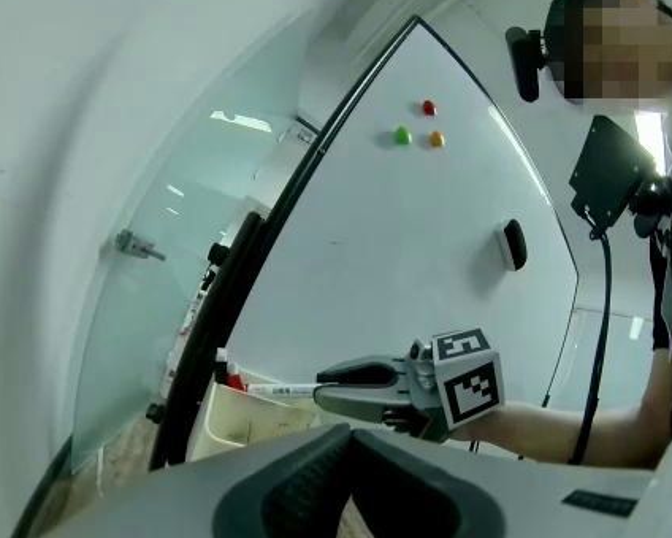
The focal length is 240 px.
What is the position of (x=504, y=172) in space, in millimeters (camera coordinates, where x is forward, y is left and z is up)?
(479, -387, 240)

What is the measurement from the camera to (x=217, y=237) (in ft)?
4.62

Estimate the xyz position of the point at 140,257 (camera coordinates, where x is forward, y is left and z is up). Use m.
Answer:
(0.780, 0.740, 0.065)

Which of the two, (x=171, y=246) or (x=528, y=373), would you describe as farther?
(x=171, y=246)

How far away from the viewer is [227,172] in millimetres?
1269

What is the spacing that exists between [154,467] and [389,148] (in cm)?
53.5

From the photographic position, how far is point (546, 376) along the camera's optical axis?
0.66 m

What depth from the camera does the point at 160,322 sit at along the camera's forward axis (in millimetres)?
1099

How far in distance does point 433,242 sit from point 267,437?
0.36m

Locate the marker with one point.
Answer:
(276, 389)

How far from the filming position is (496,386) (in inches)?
6.94

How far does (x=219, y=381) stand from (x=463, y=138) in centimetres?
55.3

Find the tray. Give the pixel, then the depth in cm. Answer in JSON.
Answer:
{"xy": [241, 422], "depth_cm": 20.1}

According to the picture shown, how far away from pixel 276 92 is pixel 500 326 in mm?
1709

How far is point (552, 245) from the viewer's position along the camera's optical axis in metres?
0.62

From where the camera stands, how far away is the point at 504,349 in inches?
19.25

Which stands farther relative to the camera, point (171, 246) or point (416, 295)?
point (171, 246)

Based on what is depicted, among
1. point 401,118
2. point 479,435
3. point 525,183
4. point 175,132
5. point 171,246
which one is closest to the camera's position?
point 479,435

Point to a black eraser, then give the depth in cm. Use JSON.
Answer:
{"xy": [512, 243], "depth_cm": 44.1}

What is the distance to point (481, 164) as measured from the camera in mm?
437
